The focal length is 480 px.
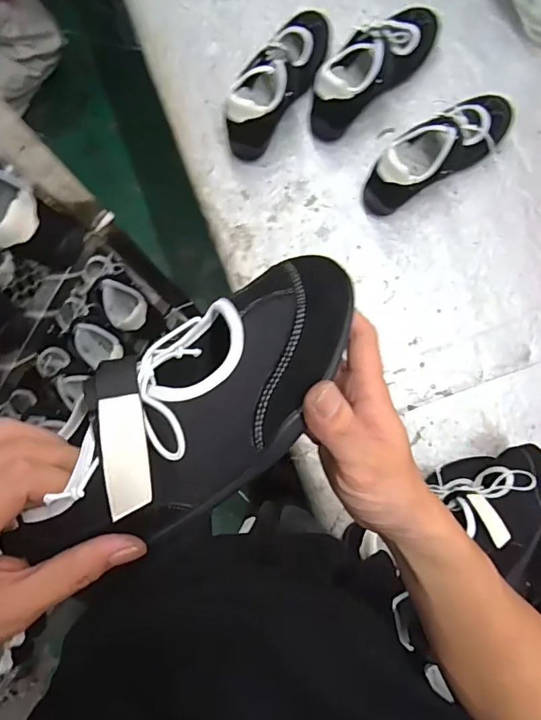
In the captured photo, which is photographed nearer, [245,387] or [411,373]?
[245,387]

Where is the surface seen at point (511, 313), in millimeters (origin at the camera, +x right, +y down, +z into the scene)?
(345, -67, 694)

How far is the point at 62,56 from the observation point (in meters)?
1.40

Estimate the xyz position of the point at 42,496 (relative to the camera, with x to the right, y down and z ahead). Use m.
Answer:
(-0.100, 0.060, 0.213)

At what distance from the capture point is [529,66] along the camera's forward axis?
2.354ft

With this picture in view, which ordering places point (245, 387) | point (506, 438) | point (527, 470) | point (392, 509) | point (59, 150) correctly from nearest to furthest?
1. point (245, 387)
2. point (392, 509)
3. point (527, 470)
4. point (506, 438)
5. point (59, 150)

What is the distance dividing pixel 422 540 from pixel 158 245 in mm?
1454

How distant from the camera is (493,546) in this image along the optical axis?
0.49 m

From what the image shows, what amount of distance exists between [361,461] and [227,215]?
1.849 ft

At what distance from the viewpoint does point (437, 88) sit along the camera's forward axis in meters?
0.73

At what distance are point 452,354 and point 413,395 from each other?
81mm

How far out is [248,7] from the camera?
763mm

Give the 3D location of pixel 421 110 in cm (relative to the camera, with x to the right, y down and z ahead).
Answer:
(22.5, -37.3, 72.3)

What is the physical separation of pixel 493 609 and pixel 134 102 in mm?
1585

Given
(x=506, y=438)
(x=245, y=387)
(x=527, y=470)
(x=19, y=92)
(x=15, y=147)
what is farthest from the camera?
(x=19, y=92)

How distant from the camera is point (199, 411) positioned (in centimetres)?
23.9

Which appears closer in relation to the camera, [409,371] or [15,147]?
[15,147]

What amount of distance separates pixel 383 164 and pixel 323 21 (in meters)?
0.29

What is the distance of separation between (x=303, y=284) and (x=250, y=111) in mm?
497

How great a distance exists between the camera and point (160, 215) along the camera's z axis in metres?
1.55

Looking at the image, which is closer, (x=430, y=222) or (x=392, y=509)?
(x=392, y=509)

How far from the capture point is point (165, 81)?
748mm

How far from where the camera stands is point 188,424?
239 mm
